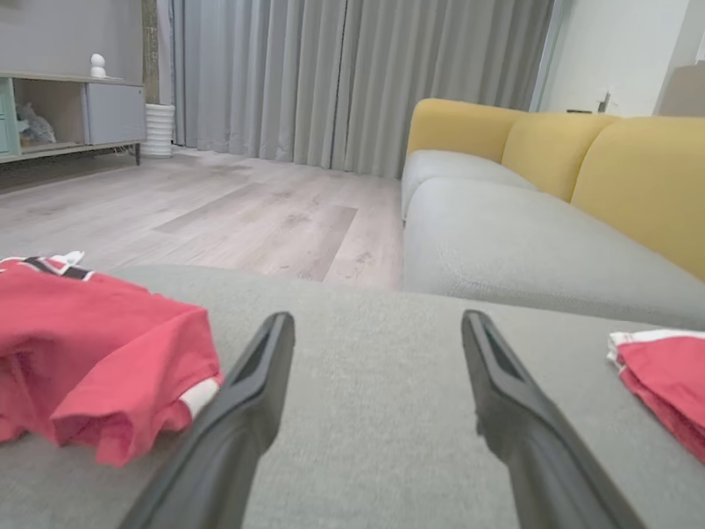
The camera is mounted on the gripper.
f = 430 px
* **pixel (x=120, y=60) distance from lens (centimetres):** 304
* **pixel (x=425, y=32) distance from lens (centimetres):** 342
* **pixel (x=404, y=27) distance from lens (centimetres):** 342
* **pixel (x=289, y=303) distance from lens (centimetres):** 43
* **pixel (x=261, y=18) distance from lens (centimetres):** 351
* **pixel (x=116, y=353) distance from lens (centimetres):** 22
